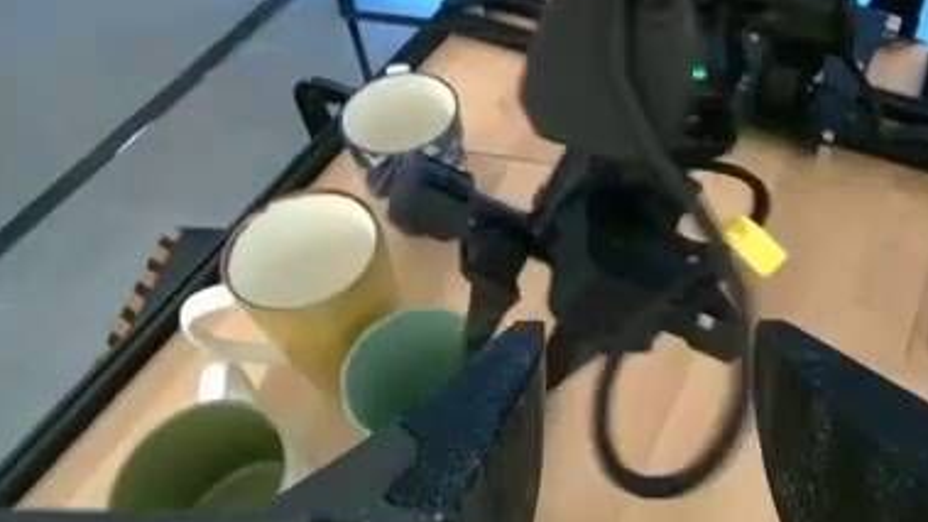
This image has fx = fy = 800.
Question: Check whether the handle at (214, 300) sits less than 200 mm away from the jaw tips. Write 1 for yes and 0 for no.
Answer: 0

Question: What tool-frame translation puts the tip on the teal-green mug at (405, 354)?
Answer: 111 mm to the left, 184 mm down, 315 mm forward

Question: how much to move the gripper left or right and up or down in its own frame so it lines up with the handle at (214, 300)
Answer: 226 mm to the left, 156 mm down

